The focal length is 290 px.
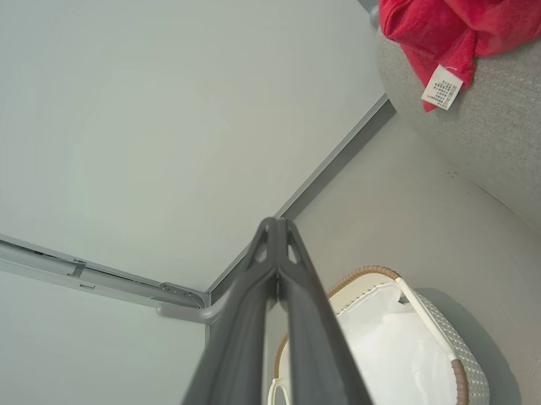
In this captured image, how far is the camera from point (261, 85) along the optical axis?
25.61 inches

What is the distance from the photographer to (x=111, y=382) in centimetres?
63.4

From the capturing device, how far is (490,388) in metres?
0.364

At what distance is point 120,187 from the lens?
2.435ft

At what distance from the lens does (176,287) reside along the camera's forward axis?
997 millimetres

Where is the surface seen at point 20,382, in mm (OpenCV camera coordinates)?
(-522, 374, 529)

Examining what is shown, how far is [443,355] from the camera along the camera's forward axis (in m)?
0.378

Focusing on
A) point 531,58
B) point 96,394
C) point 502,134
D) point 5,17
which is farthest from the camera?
point 96,394

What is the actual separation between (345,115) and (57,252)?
0.919 m

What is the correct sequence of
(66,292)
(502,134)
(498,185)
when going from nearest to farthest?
(502,134), (498,185), (66,292)

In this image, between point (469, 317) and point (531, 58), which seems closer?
point (531, 58)

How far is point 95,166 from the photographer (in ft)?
2.288

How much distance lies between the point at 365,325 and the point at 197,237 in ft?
1.859

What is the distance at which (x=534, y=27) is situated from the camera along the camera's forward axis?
0.555 feet

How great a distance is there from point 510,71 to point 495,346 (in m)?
0.388

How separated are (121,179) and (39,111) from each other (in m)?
0.219

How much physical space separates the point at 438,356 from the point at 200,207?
0.651m

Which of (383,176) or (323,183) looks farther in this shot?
(323,183)

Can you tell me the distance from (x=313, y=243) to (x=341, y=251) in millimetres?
112

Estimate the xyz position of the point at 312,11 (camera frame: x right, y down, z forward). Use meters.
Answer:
(0.083, -0.381, 0.586)

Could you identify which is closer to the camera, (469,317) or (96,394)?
(469,317)

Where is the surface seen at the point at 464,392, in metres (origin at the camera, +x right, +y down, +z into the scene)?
(0.207, 0.202, 0.276)

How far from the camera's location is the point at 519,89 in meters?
0.191
